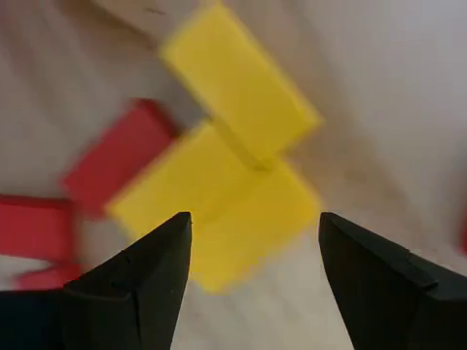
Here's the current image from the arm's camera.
Input: Suppose the frame gets spun around a half turn. Would the yellow block near x=213, y=53 then be to the right or left of the red block near x=142, y=134?
Output: Left
Input: From the camera's view, which of the two is not the rightmost: the red block near x=142, y=134 or the yellow block near x=213, y=53?
Output: The red block
